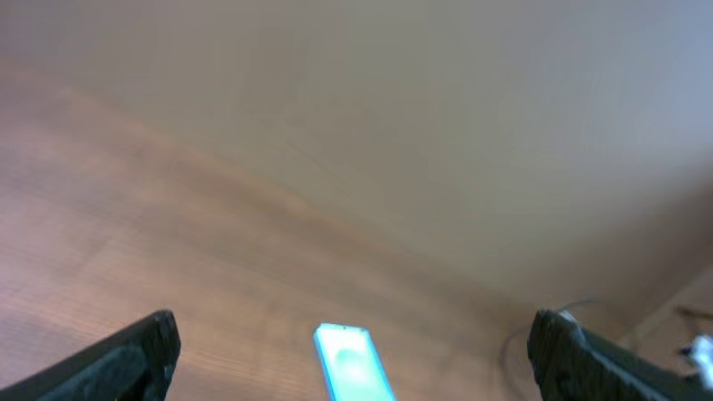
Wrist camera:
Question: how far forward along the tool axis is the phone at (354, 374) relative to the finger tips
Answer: About 6.9 in along the axis.

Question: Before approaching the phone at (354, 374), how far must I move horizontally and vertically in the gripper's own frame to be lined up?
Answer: The gripper should go 0.1 in left and 9.5 in down.

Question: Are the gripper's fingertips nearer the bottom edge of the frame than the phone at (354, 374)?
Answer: No.

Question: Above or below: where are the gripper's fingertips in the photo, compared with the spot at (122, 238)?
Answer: The gripper's fingertips appear below the spot at (122, 238) in the photo.

